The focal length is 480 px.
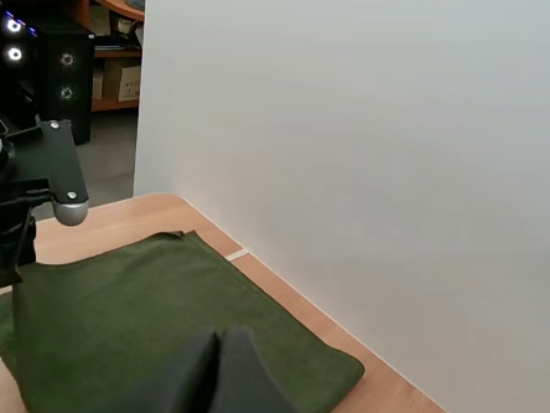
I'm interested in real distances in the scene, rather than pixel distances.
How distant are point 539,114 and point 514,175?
66 millimetres

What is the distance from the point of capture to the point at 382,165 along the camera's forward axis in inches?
23.78

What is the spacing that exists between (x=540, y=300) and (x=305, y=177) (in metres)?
0.336

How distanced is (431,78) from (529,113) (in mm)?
111

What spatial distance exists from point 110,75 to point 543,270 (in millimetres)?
2533

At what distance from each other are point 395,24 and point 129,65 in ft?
7.640

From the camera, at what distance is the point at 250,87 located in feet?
2.370

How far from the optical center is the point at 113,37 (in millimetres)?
2500

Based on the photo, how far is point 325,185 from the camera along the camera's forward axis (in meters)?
0.673

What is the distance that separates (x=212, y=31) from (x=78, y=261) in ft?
1.311

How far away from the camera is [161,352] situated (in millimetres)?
584

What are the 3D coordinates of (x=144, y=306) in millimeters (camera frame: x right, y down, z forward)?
(-175, 135, 644)

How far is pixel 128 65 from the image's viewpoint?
2604 millimetres

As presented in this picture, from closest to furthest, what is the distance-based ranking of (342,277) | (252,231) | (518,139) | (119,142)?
(518,139), (342,277), (252,231), (119,142)

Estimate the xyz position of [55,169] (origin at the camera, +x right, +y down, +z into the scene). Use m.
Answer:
(-0.200, -0.034, 0.437)

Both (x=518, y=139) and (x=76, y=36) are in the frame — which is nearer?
(x=518, y=139)

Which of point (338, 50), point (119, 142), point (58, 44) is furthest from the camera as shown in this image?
point (119, 142)

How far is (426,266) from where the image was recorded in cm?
59.5

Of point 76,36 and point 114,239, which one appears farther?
point 76,36

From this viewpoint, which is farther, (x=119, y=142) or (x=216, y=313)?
(x=119, y=142)

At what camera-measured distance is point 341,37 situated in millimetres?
599

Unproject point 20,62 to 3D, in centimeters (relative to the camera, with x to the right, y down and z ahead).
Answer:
(-119.9, -67.7, 227.1)

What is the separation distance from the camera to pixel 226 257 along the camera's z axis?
78.5 centimetres
